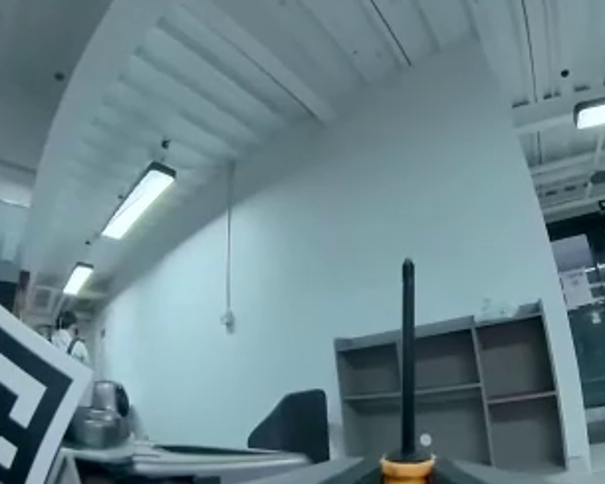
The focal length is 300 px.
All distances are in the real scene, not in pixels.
Prompt: What distance separates pixel (322, 137) from pixel (252, 88)? No need to be exact. Tell me briefly.
Response: I'd say 0.6 m.

Prompt: Estimate the camera's range to pixel (558, 112). No need to be exact. Tell me briefly.
Response: 1.6 m or so.

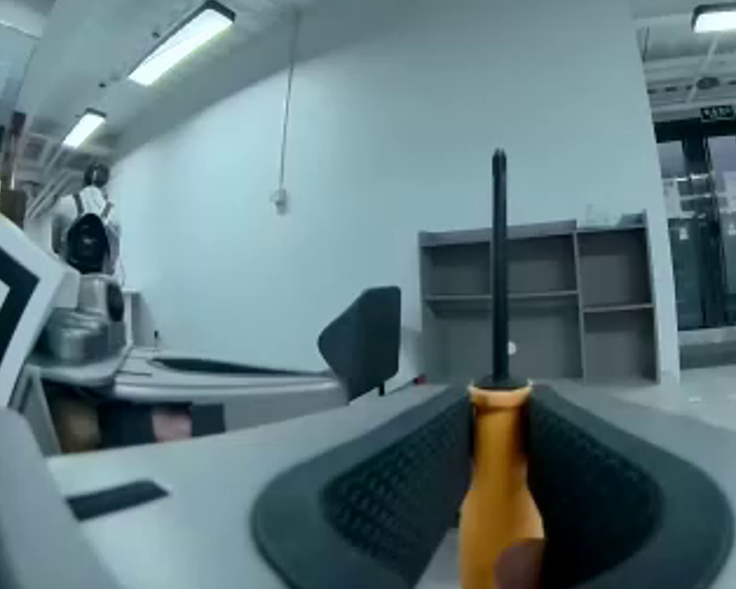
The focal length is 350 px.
Prompt: What distance separates the screwdriver at (498, 512) from pixel (582, 346)? No need to be exact. Tell me briefly.
Response: I'd say 1.2 m.

Prompt: Estimate the camera's range to the screwdriver at (498, 512). No need to be exact. Tell me briefly.
Response: 0.1 m or so.

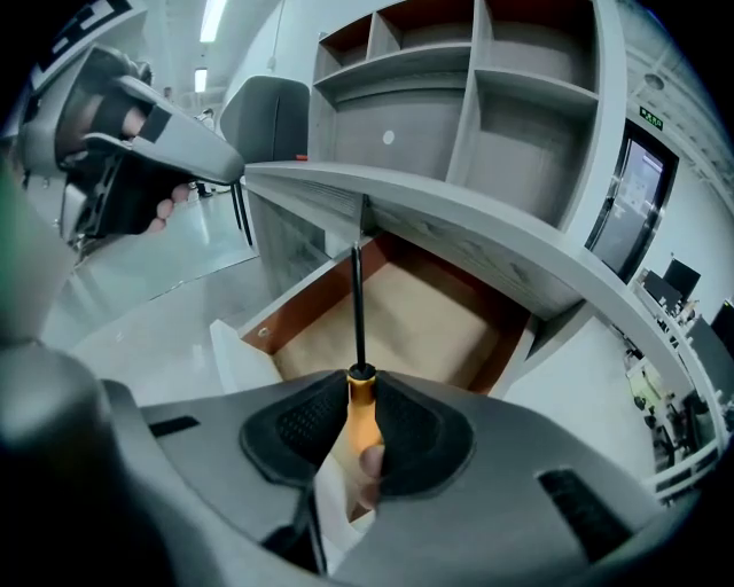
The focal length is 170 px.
Prompt: What distance separates pixel (396, 269) from the open drawer at (430, 327)? No need to be exact. Tell me briefly.
Response: I'd say 0.1 m.

Prompt: Estimate the camera's range to pixel (463, 318). No need to be exact. Tell me briefly.
Response: 0.2 m or so.

